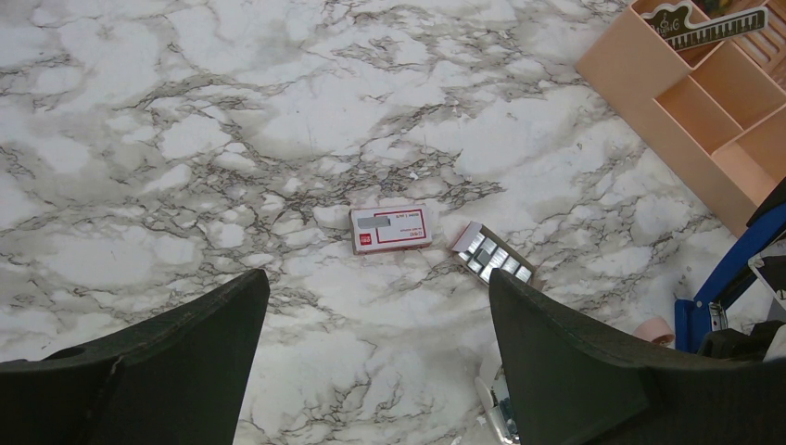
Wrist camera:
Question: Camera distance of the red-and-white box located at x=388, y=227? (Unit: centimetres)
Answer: 34.8cm

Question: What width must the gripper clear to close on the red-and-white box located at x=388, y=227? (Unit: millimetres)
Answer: 37mm

